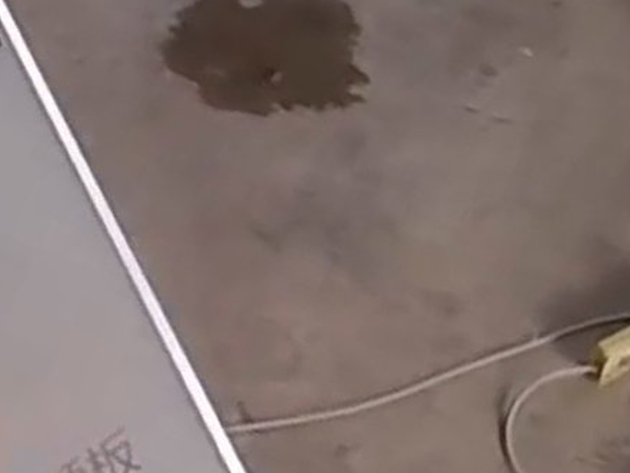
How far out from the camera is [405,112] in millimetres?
2036

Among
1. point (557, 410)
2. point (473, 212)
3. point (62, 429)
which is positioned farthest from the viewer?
point (473, 212)

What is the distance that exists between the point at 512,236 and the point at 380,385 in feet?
1.188

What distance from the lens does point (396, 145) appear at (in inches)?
78.60

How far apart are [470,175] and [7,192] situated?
4.561 feet

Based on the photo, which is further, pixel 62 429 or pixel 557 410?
pixel 557 410

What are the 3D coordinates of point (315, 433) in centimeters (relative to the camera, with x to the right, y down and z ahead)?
(0.0, 29.0, 169.7)

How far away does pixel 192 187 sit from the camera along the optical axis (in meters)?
1.881

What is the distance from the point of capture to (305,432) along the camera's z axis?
1700 millimetres

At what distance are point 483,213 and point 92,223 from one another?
4.405 ft

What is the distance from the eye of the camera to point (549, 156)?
6.553ft

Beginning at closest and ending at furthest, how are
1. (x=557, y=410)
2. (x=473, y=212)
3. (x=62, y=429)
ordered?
1. (x=62, y=429)
2. (x=557, y=410)
3. (x=473, y=212)

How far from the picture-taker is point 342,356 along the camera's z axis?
5.762 feet

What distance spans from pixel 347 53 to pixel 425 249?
0.454 metres

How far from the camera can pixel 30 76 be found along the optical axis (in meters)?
0.688

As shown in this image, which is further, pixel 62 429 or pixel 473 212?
pixel 473 212

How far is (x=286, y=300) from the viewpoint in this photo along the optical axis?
1786mm

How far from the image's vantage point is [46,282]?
2.109 feet

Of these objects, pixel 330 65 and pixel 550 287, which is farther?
pixel 330 65

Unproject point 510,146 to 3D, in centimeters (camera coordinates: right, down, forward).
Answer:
(35.1, -16.3, 200.9)

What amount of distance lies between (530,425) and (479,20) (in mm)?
871

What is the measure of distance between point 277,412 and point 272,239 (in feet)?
0.979

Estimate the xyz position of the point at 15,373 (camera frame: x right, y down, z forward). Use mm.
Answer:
(-168, 76, 637)
